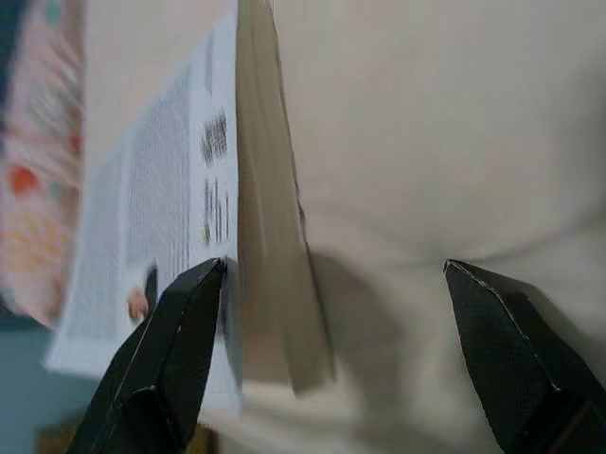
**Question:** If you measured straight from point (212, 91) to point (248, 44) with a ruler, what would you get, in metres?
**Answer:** ~0.023 m

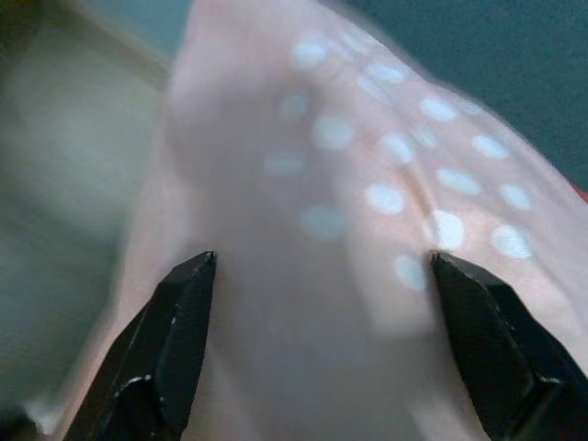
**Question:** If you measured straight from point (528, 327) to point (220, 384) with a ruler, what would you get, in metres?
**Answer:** ~0.071 m

